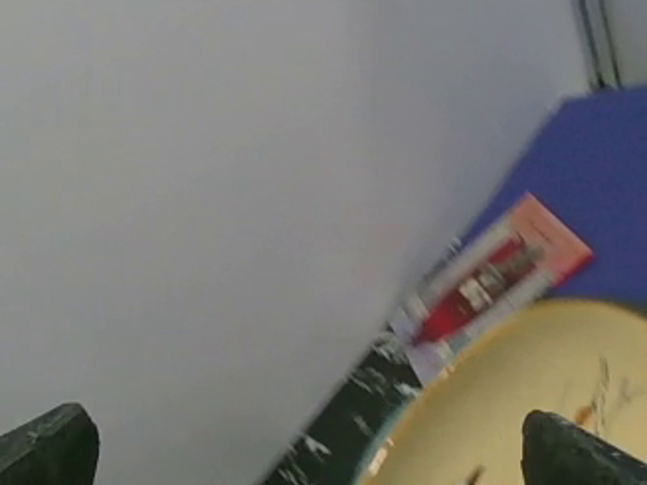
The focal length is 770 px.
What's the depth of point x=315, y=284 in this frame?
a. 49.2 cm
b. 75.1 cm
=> b. 75.1 cm
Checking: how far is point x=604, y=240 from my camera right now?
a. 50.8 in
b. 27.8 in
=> b. 27.8 in
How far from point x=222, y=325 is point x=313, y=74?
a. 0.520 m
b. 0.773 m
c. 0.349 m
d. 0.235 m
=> d. 0.235 m
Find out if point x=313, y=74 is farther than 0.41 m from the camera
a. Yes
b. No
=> a. Yes
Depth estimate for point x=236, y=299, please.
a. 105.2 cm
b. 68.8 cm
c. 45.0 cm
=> b. 68.8 cm
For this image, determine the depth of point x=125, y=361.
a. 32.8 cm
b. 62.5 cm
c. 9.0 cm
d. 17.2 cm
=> b. 62.5 cm
